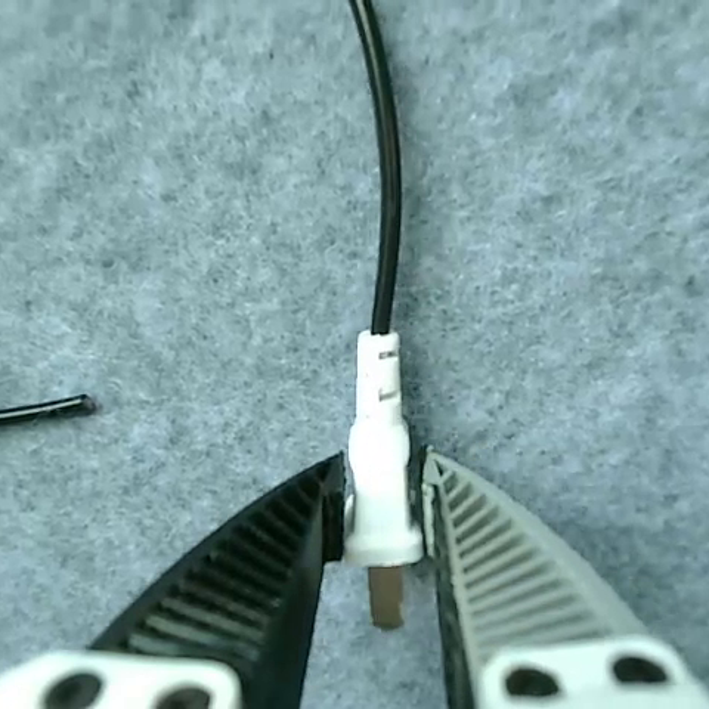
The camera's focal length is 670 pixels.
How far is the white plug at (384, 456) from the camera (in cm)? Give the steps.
Real span ≈ 4.1 cm
Edge pixels: (384, 336), (384, 566)
Span in pixels = 566 - 336 = 230 px
Distance = focal length · real span / span in pixels = 670 · 4.1 / 230 = 11.9 cm
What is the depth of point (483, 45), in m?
0.106
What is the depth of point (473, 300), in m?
0.120
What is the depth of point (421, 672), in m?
0.150
